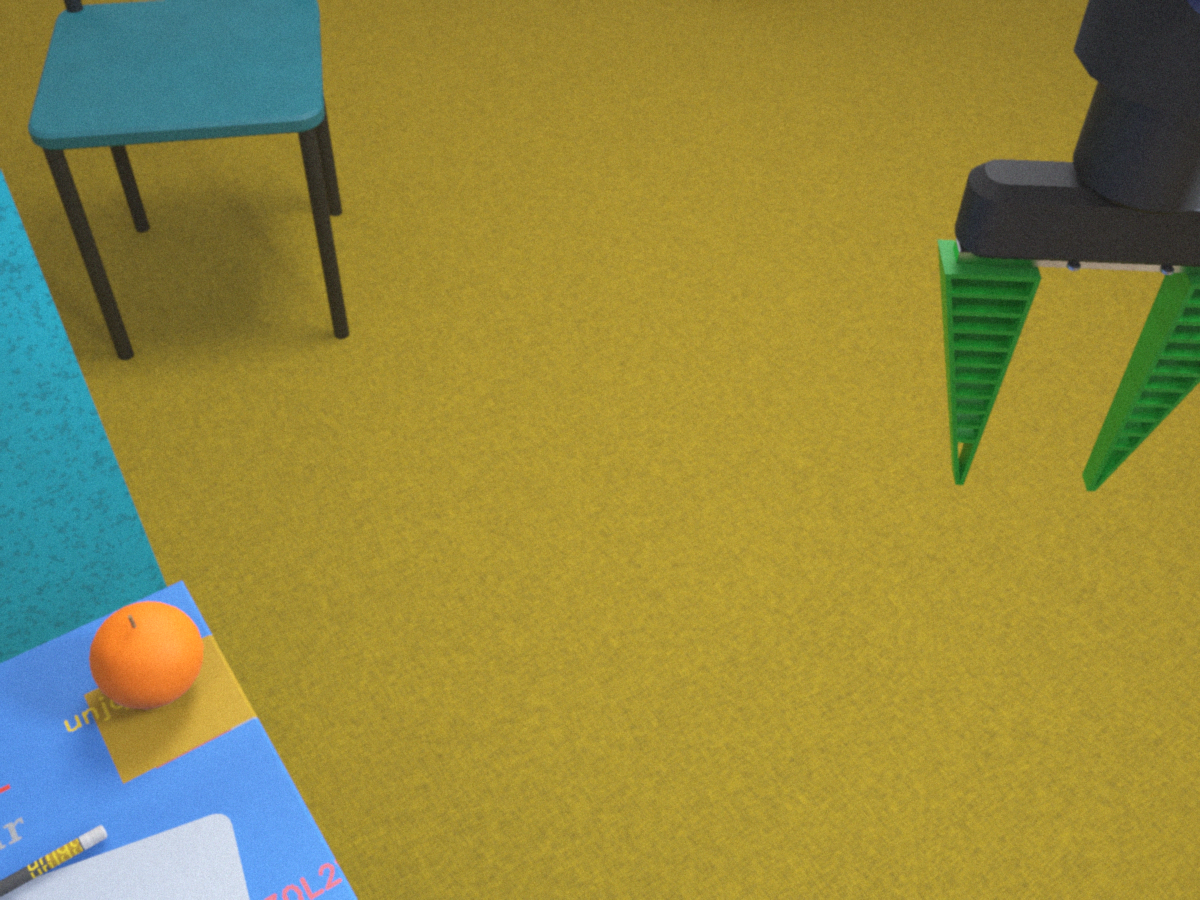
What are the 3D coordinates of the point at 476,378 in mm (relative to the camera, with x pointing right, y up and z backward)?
(-219, 127, -2105)

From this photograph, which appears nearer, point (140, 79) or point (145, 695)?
point (145, 695)

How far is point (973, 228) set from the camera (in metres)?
0.430

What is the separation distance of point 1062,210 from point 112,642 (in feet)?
1.777

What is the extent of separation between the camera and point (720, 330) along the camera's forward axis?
2211 mm

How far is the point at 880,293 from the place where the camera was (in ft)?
7.540

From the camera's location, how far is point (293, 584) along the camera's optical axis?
5.865ft

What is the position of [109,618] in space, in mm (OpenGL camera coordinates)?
(-284, -97, -687)

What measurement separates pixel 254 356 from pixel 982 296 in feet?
6.059

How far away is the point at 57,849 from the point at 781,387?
1629 millimetres

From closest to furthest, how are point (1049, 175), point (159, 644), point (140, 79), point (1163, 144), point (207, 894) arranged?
point (1163, 144) → point (1049, 175) → point (207, 894) → point (159, 644) → point (140, 79)

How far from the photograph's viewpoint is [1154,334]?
471mm

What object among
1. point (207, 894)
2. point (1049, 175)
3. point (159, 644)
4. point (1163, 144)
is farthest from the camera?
point (159, 644)

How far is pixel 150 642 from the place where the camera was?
0.672m

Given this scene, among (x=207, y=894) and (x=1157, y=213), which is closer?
(x=1157, y=213)

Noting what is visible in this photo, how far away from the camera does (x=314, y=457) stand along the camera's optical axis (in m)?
1.965

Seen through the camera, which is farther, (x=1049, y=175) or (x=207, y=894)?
(x=207, y=894)

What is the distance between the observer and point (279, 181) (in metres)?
2.500

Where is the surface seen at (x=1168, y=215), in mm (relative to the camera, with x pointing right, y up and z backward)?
(200, 82, -417)

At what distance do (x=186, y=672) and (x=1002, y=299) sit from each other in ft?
1.608

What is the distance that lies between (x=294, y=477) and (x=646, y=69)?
146.4cm

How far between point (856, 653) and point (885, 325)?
0.750 meters

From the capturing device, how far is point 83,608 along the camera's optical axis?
42.51 inches
